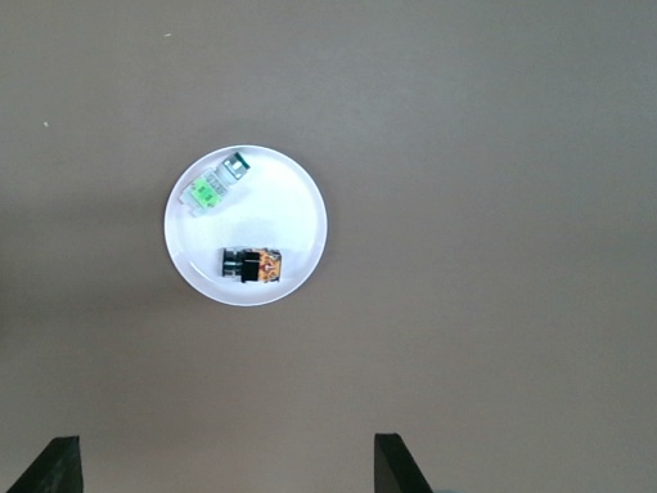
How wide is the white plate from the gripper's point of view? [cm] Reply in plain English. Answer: About 18.9 cm across.
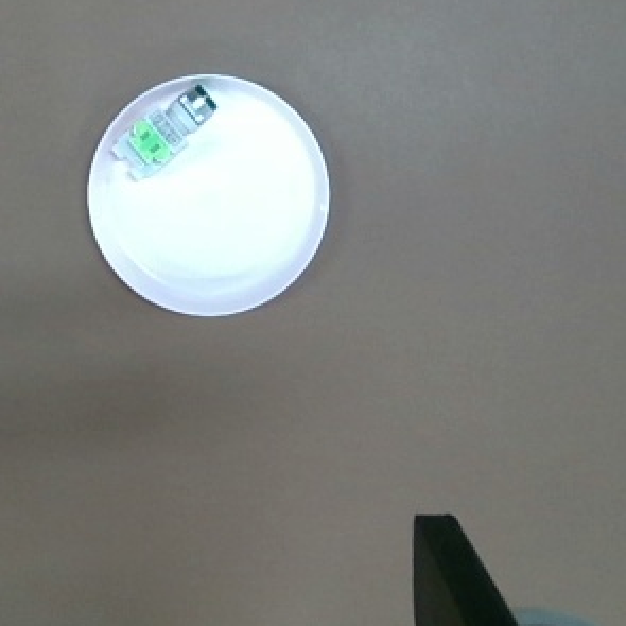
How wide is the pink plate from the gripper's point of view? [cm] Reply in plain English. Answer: About 18.7 cm across.
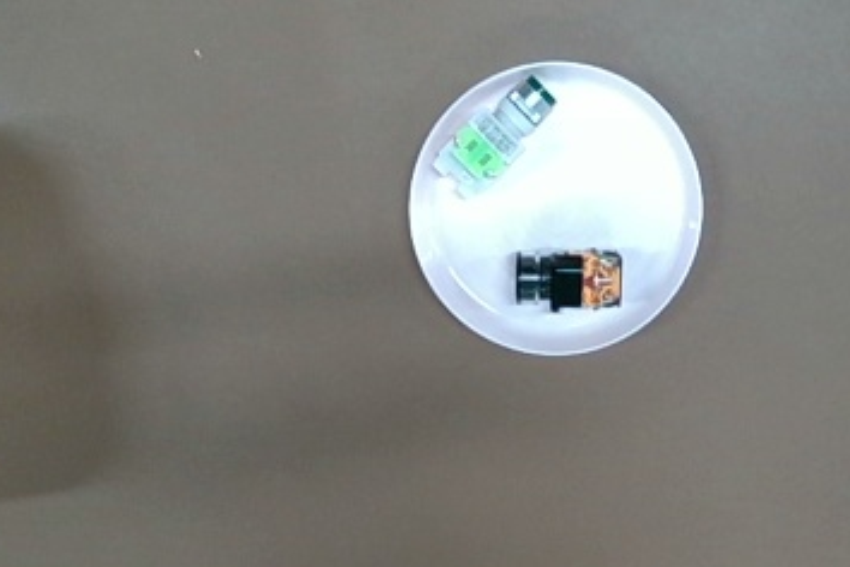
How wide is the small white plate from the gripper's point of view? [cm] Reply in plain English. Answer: About 18.7 cm across.
